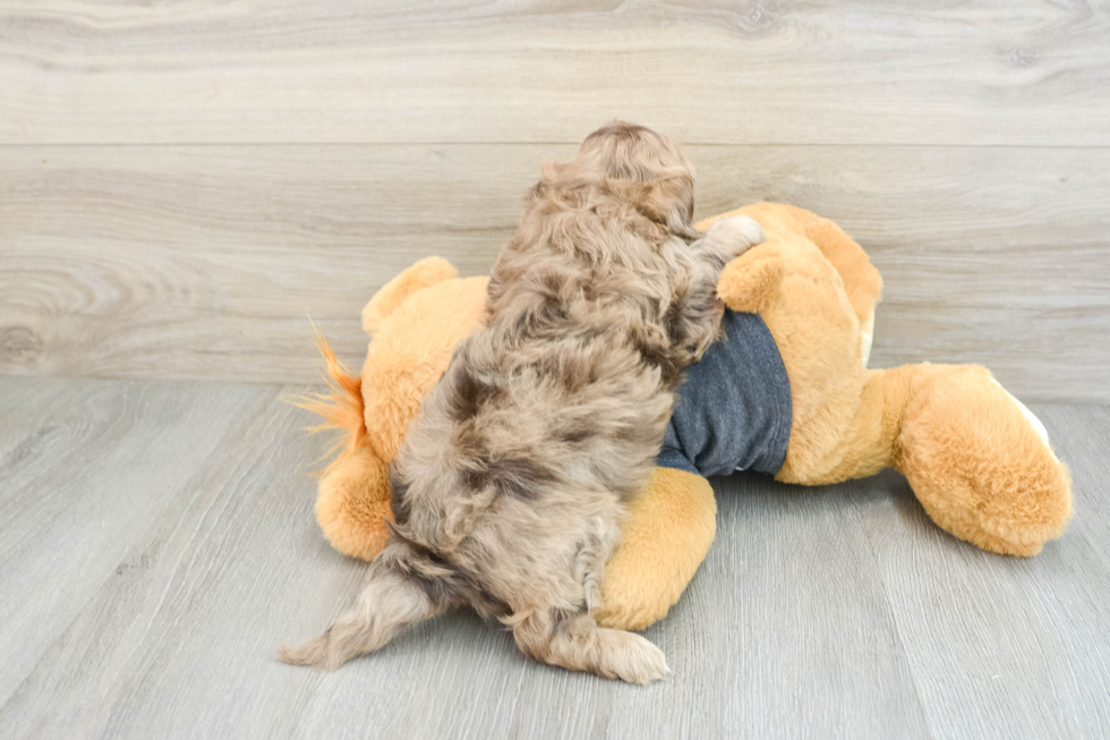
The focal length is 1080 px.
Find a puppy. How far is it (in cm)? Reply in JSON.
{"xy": [553, 414], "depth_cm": 55.8}
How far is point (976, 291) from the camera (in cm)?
77.9
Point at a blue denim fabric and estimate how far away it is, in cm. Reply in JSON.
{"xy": [732, 406], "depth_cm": 63.3}
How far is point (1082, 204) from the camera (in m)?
0.742
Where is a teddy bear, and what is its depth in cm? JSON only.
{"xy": [728, 413], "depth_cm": 63.2}
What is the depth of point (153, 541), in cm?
69.7
